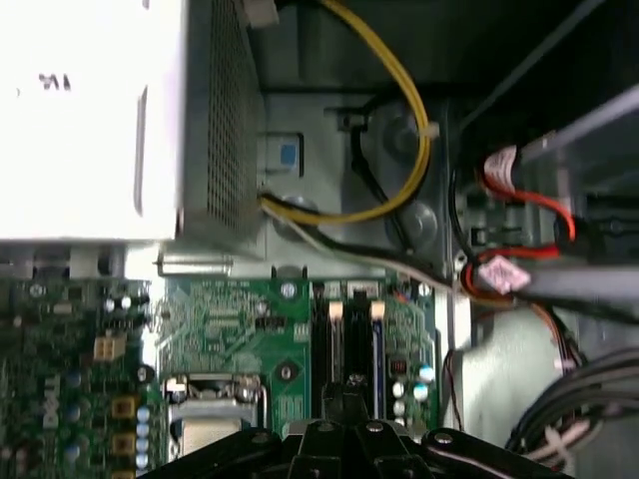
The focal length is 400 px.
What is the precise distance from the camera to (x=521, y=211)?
22.4cm

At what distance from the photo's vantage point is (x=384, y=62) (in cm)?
14.8

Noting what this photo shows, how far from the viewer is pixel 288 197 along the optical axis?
227 millimetres

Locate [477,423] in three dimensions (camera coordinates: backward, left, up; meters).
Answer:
(-0.224, -0.091, -0.102)

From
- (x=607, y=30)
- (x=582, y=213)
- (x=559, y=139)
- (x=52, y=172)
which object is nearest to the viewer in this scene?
(x=52, y=172)

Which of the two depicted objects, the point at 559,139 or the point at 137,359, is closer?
the point at 559,139

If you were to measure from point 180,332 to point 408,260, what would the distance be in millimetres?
127

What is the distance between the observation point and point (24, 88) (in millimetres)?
72

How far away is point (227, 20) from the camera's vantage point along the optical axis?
0.113 meters

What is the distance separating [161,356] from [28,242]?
14.5 centimetres

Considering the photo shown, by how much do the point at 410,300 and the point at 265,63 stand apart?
145 millimetres

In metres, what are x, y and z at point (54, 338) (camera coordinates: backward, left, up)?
(-0.206, 0.139, -0.049)

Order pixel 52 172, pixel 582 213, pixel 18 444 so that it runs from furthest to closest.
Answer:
pixel 582 213 > pixel 18 444 > pixel 52 172

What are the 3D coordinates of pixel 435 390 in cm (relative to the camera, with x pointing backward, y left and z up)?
(-20.7, -6.2, -7.7)

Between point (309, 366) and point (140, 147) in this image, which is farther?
point (309, 366)

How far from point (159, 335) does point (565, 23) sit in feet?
0.725

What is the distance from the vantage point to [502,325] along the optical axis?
0.755 feet

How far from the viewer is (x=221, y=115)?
107 mm

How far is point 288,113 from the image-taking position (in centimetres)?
23.1

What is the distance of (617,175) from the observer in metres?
0.179

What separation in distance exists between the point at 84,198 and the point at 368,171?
0.574 feet

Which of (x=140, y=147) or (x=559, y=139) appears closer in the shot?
(x=140, y=147)

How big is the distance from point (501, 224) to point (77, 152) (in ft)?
0.696
